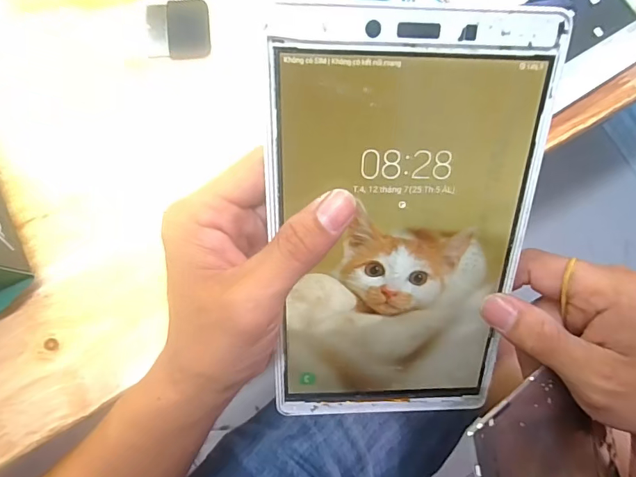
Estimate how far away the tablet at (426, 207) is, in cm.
20.9
